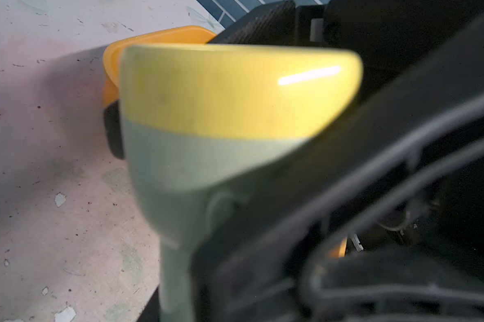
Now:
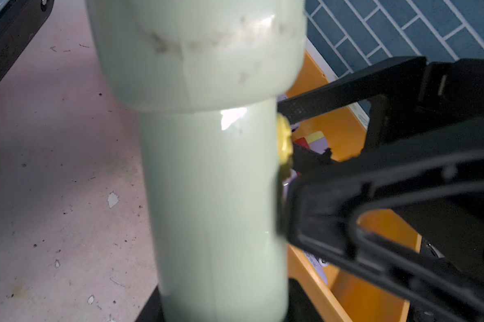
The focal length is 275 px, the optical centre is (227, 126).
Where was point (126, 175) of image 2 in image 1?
[72, 177]
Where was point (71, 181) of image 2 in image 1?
[15, 186]
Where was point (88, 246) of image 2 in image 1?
[38, 243]
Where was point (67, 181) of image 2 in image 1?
[10, 188]
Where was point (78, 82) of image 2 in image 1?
[14, 98]
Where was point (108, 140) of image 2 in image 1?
[51, 147]
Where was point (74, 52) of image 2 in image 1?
[9, 71]
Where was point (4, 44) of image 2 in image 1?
out of view
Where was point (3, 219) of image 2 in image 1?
out of view
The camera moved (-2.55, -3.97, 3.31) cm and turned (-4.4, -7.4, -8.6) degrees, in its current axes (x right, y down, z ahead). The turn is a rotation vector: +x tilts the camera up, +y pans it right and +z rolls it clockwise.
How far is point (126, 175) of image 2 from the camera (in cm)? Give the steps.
Same point in image 1: (72, 177)
Lens distortion: small
Without the rotation = (72, 177) rotated by (4.4, 7.4, 8.6) degrees = (113, 134)
Shift in y = 134 - 175 = -41 px
Pixels from centre = 134 - 126 = 8 px
Depth = (focal length * move down - pixels from centre * move ahead) / shift = (275 * (-3.97) - 8 * 3.31) / (-41) = (-1091.75 - 26.48) / (-41) = -1118.23 / (-41) = 27.3 cm
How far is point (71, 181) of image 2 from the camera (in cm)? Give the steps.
Same point in image 1: (15, 186)
Lens distortion: small
Without the rotation = (15, 186) rotated by (4.4, 7.4, 8.6) degrees = (64, 133)
Shift in y = 133 - 181 = -48 px
Pixels from centre = 133 - 126 = 7 px
Depth = (focal length * move down - pixels from centre * move ahead) / shift = (275 * (-3.97) - 7 * 3.31) / (-48) = (-1091.75 - 23.17) / (-48) = -1114.92 / (-48) = 23.2 cm
